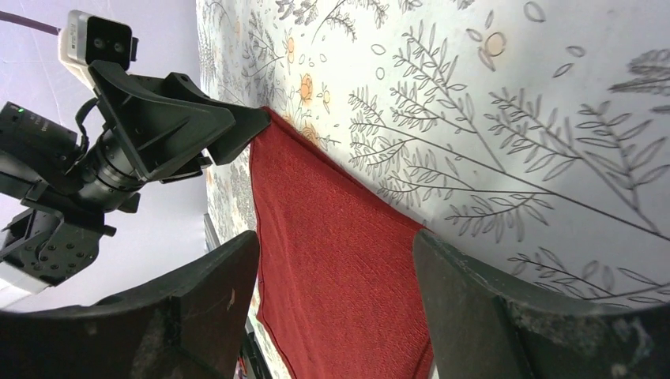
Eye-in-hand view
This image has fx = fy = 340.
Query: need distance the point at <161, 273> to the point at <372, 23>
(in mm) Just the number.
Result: 818
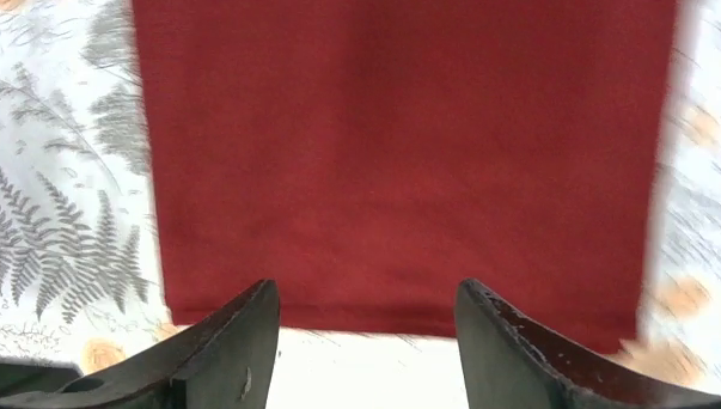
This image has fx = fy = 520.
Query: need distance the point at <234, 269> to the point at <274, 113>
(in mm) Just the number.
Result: 90
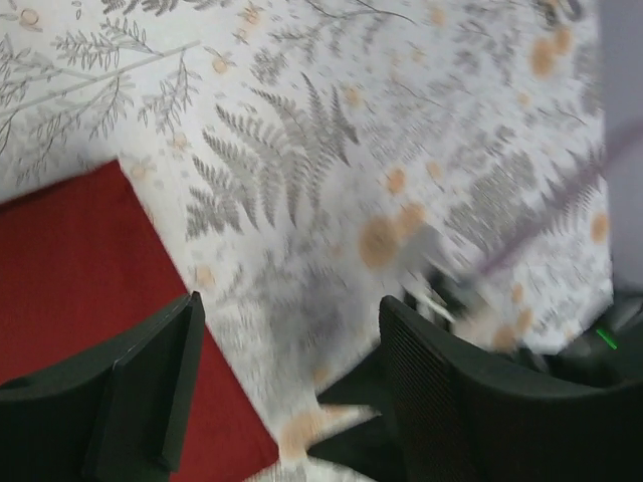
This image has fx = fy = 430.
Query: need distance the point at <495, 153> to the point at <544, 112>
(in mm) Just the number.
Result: 89
